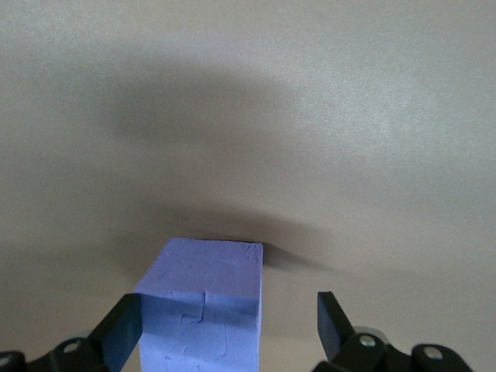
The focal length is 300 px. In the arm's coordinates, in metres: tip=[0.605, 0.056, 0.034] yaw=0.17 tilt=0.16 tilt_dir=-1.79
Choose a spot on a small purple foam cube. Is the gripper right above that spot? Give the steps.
Small purple foam cube: pixel (202, 288)
Where the gripper would land: (230, 296)
Offset right in the picture ≈ -0.012 m
Offset up in the picture ≈ 0.015 m
Picture right, in the arm's axes = (cos(yaw), sin(yaw)) = (cos(0.17), sin(0.17)) = (0.986, 0.169)
Picture up, in the arm's axes = (-sin(yaw), cos(yaw)) = (-0.169, 0.986)
Move = offset right × picture right + offset up × picture up = -0.012 × (0.986, 0.169) + 0.015 × (-0.169, 0.986) = (-0.014, 0.013) m
Target = tip + move = (0.605, 0.056) + (-0.014, 0.013) = (0.591, 0.069) m
Distance to move = √((-0.014)² + 0.013²) = 0.019 m
Lined up (within 0.02 m)? 0.019 < 0.02, so yes
